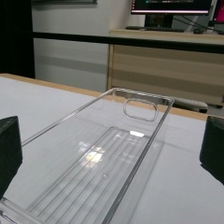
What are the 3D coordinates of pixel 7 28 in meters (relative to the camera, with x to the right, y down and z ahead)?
(-0.754, -0.607, 1.398)

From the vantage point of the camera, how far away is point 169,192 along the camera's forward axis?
23.1 cm

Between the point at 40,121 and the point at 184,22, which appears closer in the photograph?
the point at 40,121

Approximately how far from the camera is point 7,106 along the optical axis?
41.9 centimetres

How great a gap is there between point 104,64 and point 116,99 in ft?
4.224

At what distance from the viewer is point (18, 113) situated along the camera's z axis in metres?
0.390

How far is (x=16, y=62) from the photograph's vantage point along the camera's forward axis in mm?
1519

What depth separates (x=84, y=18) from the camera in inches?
58.30

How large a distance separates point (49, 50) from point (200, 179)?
1.712 meters

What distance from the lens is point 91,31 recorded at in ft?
4.903

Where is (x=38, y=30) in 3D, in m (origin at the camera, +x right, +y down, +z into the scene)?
(-0.626, -0.698, 1.674)

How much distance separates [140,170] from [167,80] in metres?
1.358

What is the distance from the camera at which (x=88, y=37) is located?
122.5cm

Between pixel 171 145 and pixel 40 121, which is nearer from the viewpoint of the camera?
pixel 171 145

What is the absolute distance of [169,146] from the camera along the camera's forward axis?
320 millimetres

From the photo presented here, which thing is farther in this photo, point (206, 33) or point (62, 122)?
point (206, 33)

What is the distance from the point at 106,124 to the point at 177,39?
3.777 ft
